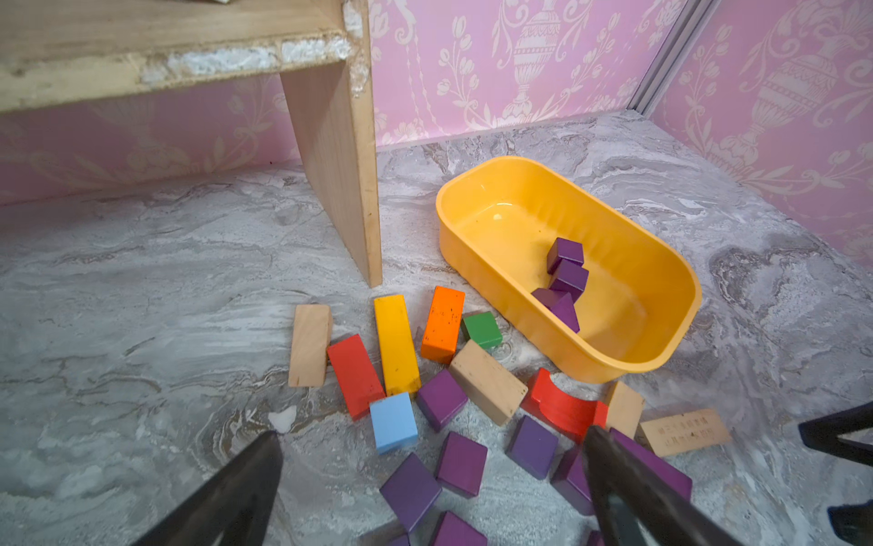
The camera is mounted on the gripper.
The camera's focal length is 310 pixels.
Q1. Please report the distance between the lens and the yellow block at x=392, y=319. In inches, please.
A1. 11.2 inches

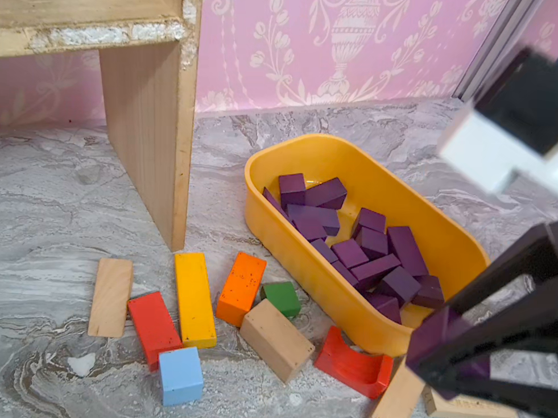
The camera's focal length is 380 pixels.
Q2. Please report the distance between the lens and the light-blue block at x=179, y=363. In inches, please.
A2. 11.6 inches

